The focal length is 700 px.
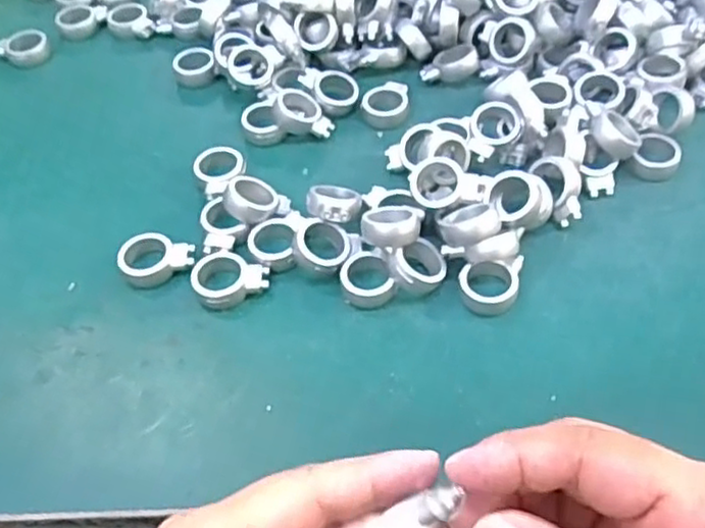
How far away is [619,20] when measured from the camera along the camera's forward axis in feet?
1.241

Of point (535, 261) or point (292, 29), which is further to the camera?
point (292, 29)

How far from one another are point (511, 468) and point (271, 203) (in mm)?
192

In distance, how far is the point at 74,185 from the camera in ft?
1.240

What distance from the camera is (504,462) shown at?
0.189 meters

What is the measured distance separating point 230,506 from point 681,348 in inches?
7.63

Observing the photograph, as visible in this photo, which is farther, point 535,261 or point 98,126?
point 98,126

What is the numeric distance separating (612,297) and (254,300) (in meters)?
0.161

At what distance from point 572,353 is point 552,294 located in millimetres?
31

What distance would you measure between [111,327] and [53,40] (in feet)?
0.773

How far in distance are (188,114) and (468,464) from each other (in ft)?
0.950

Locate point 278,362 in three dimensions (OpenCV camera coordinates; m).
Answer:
(-0.031, 0.042, 0.298)

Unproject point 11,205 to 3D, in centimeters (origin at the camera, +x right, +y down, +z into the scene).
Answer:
(-17.7, -3.0, 37.3)

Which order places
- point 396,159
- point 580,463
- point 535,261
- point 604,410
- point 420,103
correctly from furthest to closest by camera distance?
point 420,103 → point 396,159 → point 535,261 → point 604,410 → point 580,463

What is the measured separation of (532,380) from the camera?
28.3 centimetres

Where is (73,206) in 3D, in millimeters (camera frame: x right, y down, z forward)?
(-143, -30, 367)

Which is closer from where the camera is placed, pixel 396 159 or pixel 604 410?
pixel 604 410

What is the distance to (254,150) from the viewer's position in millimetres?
385

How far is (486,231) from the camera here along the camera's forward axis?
0.304m

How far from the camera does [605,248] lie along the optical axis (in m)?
0.322

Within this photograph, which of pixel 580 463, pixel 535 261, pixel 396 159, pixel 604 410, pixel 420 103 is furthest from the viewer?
pixel 420 103

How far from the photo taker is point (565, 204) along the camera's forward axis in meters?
0.323

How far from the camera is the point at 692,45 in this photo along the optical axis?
1.207 feet
